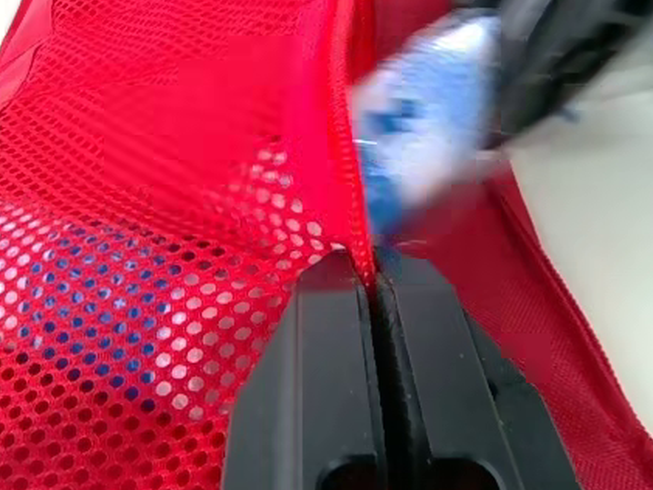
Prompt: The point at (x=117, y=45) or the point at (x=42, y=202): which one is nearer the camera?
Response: the point at (x=42, y=202)

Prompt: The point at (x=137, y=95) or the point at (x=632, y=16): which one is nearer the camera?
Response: the point at (x=632, y=16)

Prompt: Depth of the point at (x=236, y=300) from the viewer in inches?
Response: around 4.3 in

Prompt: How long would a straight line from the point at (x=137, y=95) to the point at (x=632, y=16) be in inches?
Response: around 4.4 in

